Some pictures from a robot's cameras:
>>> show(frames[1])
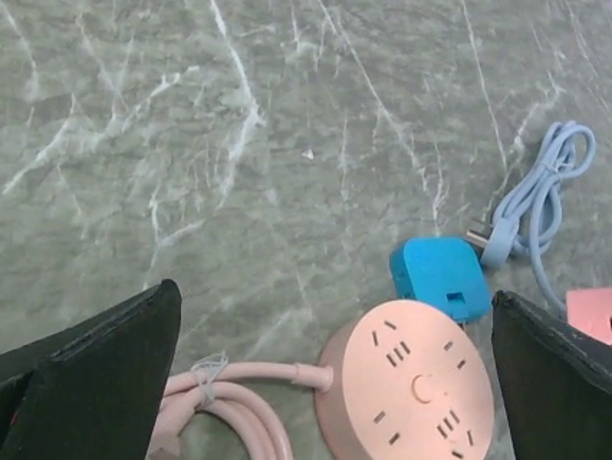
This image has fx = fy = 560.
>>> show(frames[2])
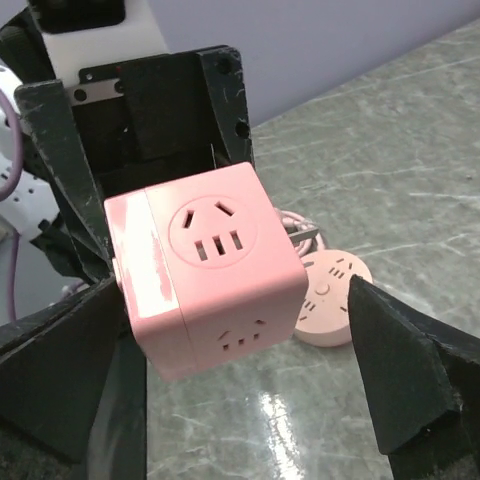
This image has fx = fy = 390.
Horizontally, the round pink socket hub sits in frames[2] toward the right.
